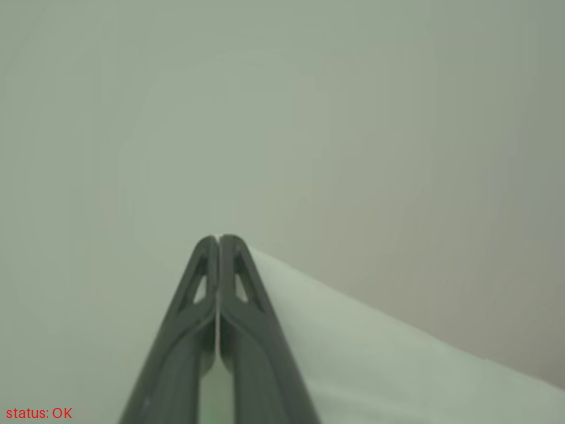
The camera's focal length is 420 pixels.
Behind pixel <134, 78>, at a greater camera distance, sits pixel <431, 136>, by 0.109 m.
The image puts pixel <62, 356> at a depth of 0.289 m.
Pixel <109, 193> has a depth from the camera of 0.308 m.
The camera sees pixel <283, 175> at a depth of 0.361 m.
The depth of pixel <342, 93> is 0.374 m.
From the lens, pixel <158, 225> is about 0.328 m away.
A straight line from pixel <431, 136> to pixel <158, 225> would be 0.263 m long.
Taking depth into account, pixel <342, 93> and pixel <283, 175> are 0.087 m apart.
